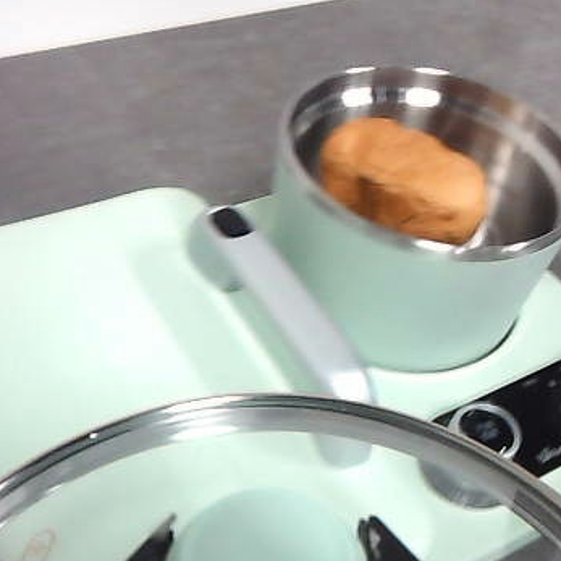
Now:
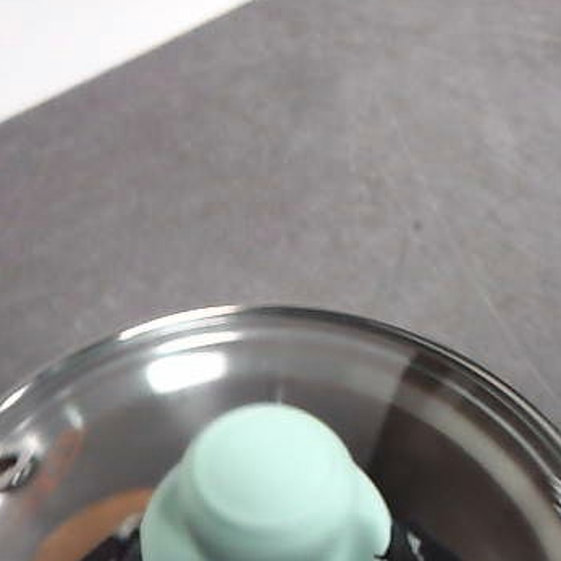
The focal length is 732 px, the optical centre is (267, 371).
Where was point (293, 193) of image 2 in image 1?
hidden
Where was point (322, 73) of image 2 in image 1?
[512, 33]
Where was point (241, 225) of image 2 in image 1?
hidden
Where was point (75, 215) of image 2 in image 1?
[321, 72]
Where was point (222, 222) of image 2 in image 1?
hidden
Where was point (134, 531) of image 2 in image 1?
on the gripper
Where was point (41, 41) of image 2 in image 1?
out of view
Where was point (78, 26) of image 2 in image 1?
out of view
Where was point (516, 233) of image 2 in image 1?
out of view
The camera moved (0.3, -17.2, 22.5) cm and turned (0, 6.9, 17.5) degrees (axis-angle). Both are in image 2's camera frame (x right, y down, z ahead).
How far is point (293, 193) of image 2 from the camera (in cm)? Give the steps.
Same point in image 1: hidden, so can't triangulate
Depth ~ 47.5 cm
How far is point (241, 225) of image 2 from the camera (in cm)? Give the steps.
Same point in image 1: hidden, so can't triangulate
Depth ~ 45.3 cm
